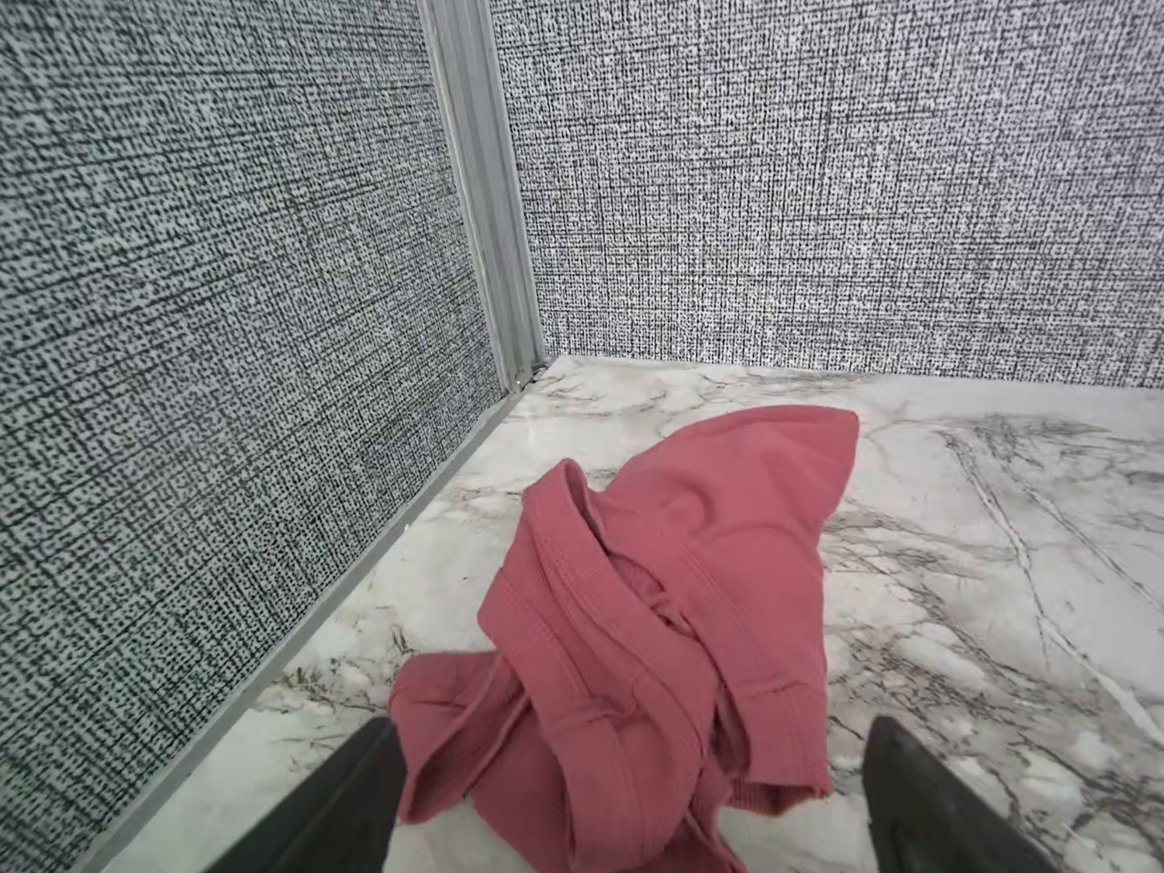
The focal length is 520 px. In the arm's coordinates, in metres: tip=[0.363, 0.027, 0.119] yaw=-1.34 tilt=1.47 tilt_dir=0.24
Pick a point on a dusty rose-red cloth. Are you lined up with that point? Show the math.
Dusty rose-red cloth: at (641, 710)
Going straight down, the gripper lands: below the picture
Gap right in the picture ≈ 0.003 m
Gap up in the picture ≈ 0.053 m
Picture right, in the arm's axes = (cos(yaw), sin(yaw)) = (cos(-1.34), sin(-1.34)) = (0.229, -0.973)
Picture up, in the arm's axes = (-sin(yaw), cos(yaw)) = (0.973, 0.229)
Move = gap right × picture right + gap up × picture up = 0.003 × (0.229, -0.973) + 0.053 × (0.973, 0.229) = (0.052, 0.009) m
New position = tip + move = (0.363, 0.027) + (0.052, 0.009) = (0.415, 0.036) m
Length of the move = √(0.052² + 0.009²) = 0.053 m
Lined up (within 0.02 m)? 0.053 ≥ 0.02, so no
